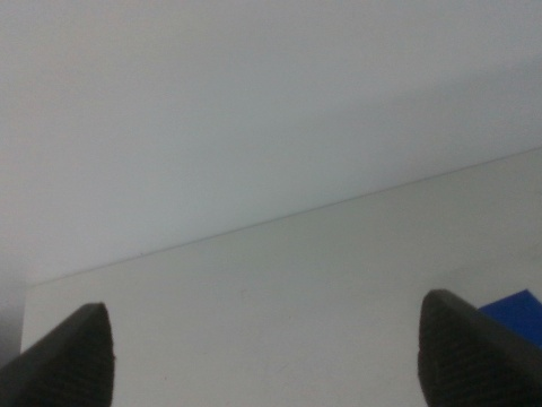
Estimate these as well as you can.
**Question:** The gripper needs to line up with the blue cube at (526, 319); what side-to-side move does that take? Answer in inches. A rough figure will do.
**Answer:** 9in right

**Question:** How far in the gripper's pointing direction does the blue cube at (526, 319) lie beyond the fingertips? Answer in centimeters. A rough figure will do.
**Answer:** ~27cm

